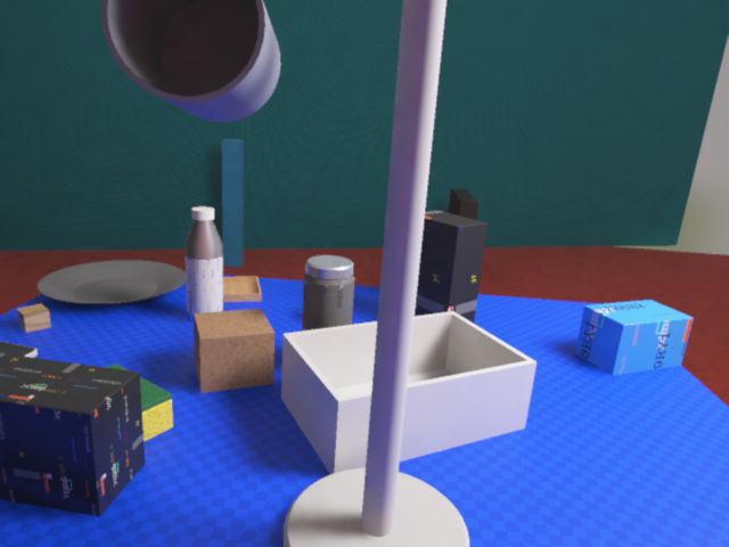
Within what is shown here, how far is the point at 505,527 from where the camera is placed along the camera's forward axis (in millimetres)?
442

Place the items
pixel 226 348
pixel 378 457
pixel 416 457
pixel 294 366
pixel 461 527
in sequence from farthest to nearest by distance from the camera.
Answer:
pixel 226 348 > pixel 294 366 > pixel 416 457 > pixel 461 527 > pixel 378 457

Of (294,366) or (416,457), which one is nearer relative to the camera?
(416,457)

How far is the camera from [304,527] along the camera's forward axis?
0.409 meters

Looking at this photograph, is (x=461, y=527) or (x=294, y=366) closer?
(x=461, y=527)

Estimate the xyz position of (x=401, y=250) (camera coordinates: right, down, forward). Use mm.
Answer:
(23, -15, 339)

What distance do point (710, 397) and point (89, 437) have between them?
27.36 inches

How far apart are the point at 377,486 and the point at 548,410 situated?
306 millimetres

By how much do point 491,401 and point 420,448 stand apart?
0.087 m

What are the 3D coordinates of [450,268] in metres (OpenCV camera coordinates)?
(0.121, -0.007, 0.764)

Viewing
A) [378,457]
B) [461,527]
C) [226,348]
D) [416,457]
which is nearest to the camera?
[378,457]

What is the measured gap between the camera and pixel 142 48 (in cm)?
31.2

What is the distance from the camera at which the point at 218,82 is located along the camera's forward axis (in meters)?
0.350

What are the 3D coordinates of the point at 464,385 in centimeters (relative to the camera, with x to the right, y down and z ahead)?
(9.6, 10.8, 52.3)

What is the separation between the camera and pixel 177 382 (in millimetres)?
626

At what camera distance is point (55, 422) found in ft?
1.319

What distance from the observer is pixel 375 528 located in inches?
15.84

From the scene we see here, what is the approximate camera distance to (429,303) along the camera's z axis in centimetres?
80.5

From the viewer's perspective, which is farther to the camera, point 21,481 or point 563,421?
point 563,421

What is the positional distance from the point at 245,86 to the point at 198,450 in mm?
359

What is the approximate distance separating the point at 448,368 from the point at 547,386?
124 millimetres

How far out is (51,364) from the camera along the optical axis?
46.0 cm

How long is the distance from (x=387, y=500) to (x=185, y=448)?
0.718 feet
